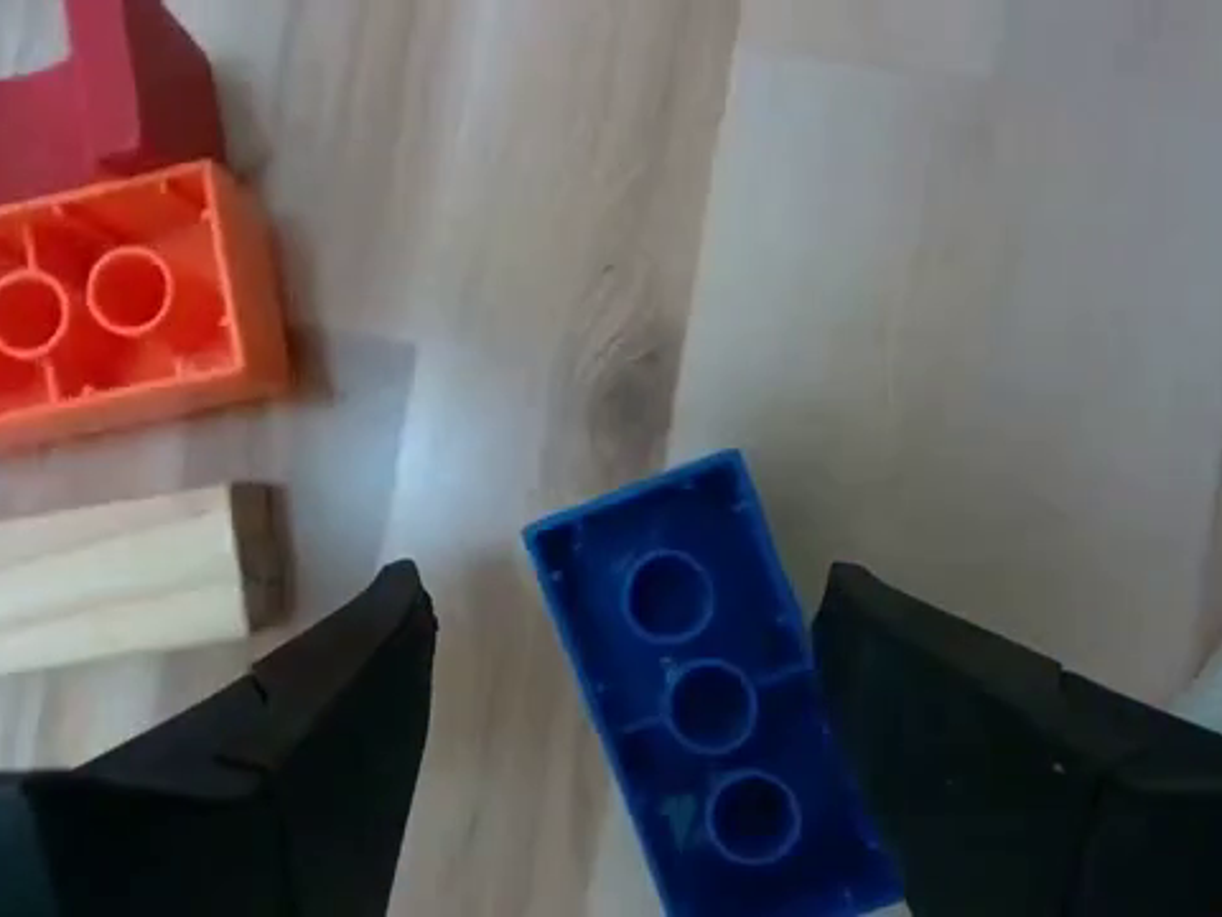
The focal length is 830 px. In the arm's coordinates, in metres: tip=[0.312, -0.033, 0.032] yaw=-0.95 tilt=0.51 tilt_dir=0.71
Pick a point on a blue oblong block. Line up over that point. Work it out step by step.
Blue oblong block: pixel (703, 689)
Where the gripper would land: (620, 610)
Offset right in the image ≈ 0.012 m
Offset up in the image ≈ -0.011 m
Image right, in the arm's axes = (cos(yaw), sin(yaw)) = (cos(-0.95), sin(-0.95)) = (0.582, -0.813)
Image up, in the arm's axes = (-sin(yaw), cos(yaw)) = (0.813, 0.582)
Move = offset right · image right + offset up · image up = 0.012 · (0.582, -0.813) + (-0.011) · (0.813, 0.582) = (-0.002, -0.016) m
Target = tip + move = (0.312, -0.033) + (-0.002, -0.016) = (0.310, -0.049) m
Length of the move = √((-0.002)² + (-0.016)²) = 0.016 m
Already lined up (within 0.02 m)? 0.016 < 0.02, so yes
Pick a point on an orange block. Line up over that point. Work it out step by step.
Orange block: pixel (31, 317)
Where the gripper would land: (620, 610)
Offset right in the image ≈ -0.085 m
Offset up in the image ≈ 0.042 m
Image right, in the arm's axes = (cos(yaw), sin(yaw)) = (cos(-0.95), sin(-0.95)) = (0.582, -0.813)
Image up, in the arm's axes = (-sin(yaw), cos(yaw)) = (0.813, 0.582)
Move = offset right · image right + offset up · image up = -0.085 · (0.582, -0.813) + 0.042 · (0.813, 0.582) = (-0.015, 0.094) m
Target = tip + move = (0.312, -0.033) + (-0.015, 0.094) = (0.297, 0.061) m
Length of the move = √((-0.015)² + 0.094²) = 0.095 m
Already lined up (within 0.02 m)? 0.095 ≥ 0.02, so no
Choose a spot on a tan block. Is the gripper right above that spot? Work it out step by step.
Tan block: pixel (16, 592)
Where the gripper would land: (620, 610)
Offset right in the image ≈ -0.090 m
Offset up in the image ≈ 0.003 m
Image right, in the arm's axes = (cos(yaw), sin(yaw)) = (cos(-0.95), sin(-0.95)) = (0.582, -0.813)
Image up, in the arm's axes = (-sin(yaw), cos(yaw)) = (0.813, 0.582)
Move = offset right · image right + offset up · image up = -0.090 · (0.582, -0.813) + 0.003 · (0.813, 0.582) = (-0.050, 0.075) m
Target = tip + move = (0.312, -0.033) + (-0.050, 0.075) = (0.262, 0.042) m
Length of the move = √((-0.050)² + 0.075²) = 0.090 m
Lined up (within 0.02 m)? 0.090 ≥ 0.02, so no
